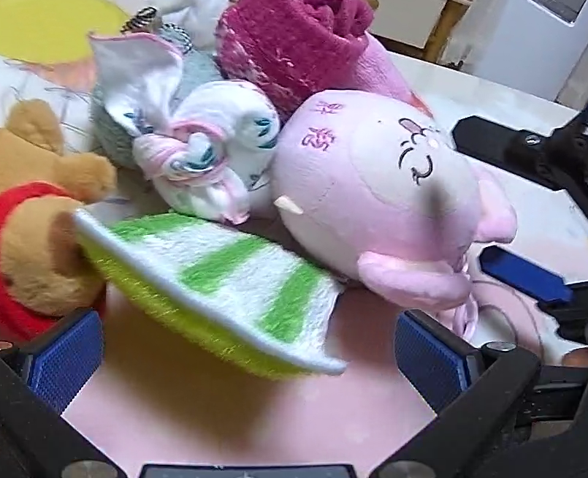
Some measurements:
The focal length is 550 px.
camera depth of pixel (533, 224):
39.3 centimeters
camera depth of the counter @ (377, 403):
24.0 centimeters
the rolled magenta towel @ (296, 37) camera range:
26.8 centimeters
